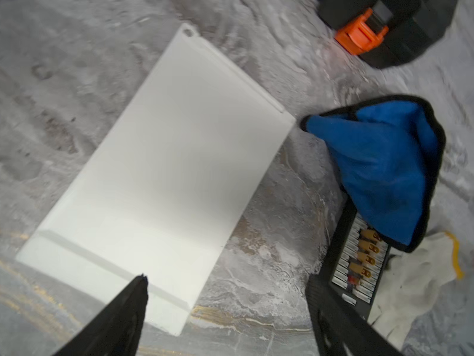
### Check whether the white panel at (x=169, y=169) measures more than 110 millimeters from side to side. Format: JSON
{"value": true}

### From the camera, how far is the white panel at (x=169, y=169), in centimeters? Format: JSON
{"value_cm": 20.2}

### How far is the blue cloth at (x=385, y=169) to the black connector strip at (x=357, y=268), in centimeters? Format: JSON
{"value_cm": 11.5}

